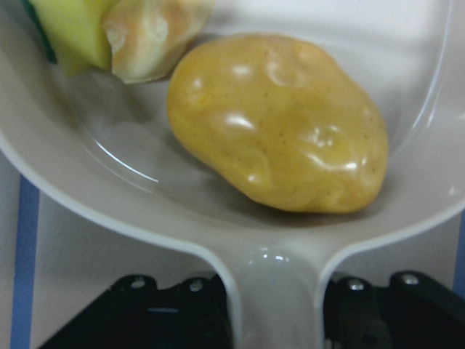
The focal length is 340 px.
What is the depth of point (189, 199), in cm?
16.6
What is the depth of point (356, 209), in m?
0.141
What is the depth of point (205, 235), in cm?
12.8
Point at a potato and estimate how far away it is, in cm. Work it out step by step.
Location: (264, 107)
Opposite edges: (191, 51), (376, 194)
Size in pixels = √((376 − 191)² + (194 − 51)²) = 234 px
Actual size ≈ 9.8 cm
Depth = focal length × actual size / size in pixels = 340 × 9.8 / 234 = 14.2 cm
